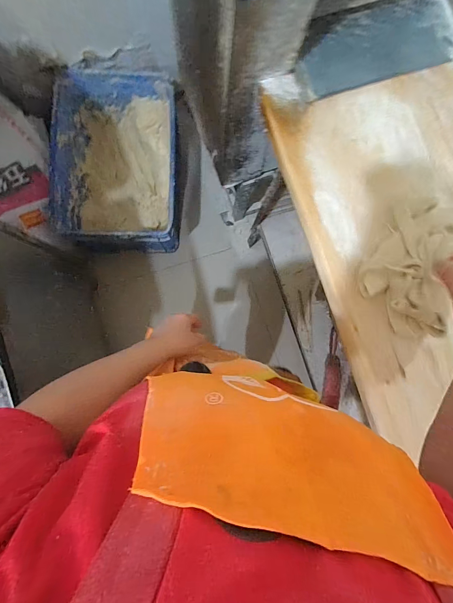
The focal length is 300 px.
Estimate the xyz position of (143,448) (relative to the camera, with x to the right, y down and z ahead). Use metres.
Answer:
(-0.056, 0.099, 0.204)

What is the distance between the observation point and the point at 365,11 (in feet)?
1.89

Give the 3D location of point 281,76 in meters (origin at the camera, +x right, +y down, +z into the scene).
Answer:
(0.104, -0.421, 0.568)

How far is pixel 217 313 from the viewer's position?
52.27 inches

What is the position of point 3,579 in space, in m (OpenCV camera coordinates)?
(-0.101, 0.126, 0.138)

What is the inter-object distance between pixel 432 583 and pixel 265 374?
26.3 cm

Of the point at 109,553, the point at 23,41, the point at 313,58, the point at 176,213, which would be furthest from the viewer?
the point at 176,213

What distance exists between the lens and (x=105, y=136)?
4.183 ft

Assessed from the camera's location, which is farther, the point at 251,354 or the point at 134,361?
the point at 251,354

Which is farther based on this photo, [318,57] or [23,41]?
[23,41]

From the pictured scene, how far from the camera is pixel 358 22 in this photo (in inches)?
22.50

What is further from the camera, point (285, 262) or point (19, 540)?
point (285, 262)

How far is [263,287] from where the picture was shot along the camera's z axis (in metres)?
1.33

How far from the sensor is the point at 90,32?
98.7cm

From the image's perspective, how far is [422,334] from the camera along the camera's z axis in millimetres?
554

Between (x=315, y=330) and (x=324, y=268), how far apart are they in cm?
55.4

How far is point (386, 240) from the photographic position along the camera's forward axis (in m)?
0.56

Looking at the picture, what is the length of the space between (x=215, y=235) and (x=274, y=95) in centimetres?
79.0

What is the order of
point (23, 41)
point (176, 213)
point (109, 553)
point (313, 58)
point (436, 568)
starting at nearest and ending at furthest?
point (109, 553) → point (436, 568) → point (313, 58) → point (23, 41) → point (176, 213)

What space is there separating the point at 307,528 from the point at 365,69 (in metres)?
0.72

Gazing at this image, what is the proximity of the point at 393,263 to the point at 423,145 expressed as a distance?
0.24 m

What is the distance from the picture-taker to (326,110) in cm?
57.0

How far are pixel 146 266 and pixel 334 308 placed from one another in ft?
3.04
